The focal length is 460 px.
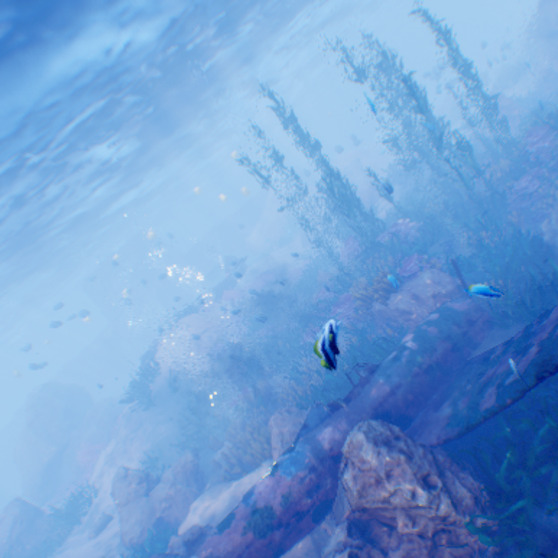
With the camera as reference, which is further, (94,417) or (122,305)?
(122,305)

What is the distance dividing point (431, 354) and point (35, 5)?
41.9ft

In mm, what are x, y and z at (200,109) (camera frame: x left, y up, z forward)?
(5172, 11293, 33147)

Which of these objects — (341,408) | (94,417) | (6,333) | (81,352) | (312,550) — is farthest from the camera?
(6,333)

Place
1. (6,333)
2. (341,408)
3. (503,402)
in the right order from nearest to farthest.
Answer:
(503,402) → (341,408) → (6,333)

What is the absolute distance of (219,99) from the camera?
3460cm

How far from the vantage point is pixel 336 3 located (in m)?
36.0

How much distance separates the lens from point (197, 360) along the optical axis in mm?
23275

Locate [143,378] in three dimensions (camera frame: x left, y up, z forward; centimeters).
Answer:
(705, -536, 2474)

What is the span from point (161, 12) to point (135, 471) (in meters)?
15.9

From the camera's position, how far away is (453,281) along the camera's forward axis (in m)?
12.9

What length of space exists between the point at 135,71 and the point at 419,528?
784 inches

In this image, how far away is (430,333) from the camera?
10279 millimetres

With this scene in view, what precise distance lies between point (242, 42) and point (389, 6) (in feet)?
129

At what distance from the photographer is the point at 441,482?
636 centimetres

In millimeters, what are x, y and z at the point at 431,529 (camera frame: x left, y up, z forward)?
(-2242, -3698, 6316)

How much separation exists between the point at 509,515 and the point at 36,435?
30973mm

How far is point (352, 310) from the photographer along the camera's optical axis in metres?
16.5

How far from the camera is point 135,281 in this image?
5089 cm

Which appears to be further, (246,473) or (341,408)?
(246,473)

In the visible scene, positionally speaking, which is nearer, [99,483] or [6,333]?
[99,483]

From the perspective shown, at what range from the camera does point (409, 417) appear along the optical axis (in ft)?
30.4

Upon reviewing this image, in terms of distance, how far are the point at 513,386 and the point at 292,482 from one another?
426 cm
